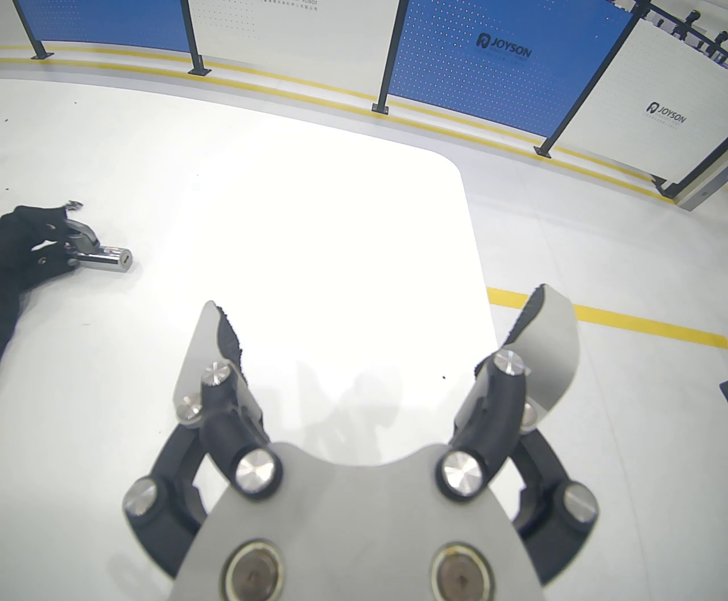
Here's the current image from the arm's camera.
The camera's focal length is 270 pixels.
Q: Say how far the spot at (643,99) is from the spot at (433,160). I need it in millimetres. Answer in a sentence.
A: The direct distance between the spot at (643,99) and the spot at (433,160) works out to 2803 mm.
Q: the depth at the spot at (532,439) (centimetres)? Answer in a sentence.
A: Looking through the camera, the spot at (532,439) is about 8 cm away.
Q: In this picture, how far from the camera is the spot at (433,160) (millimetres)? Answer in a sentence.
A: The spot at (433,160) is at a depth of 416 mm.
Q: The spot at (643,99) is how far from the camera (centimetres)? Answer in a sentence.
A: From the lens, the spot at (643,99) is about 187 cm away.
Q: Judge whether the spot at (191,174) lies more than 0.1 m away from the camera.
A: yes
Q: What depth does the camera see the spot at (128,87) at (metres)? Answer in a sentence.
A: The spot at (128,87) is at a depth of 1.77 m.
